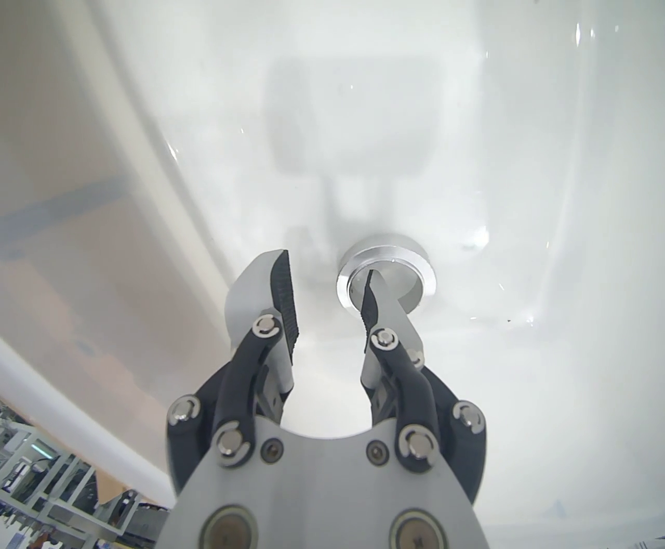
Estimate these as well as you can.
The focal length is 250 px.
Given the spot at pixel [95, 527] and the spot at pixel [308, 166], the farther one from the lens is the spot at pixel [95, 527].
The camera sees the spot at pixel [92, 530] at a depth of 2.261 metres.
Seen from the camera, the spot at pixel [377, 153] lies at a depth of 0.123 metres.
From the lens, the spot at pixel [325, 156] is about 0.126 metres away.
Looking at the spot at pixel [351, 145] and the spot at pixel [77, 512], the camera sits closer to the spot at pixel [351, 145].
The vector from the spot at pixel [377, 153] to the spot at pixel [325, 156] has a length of 0.026 metres.
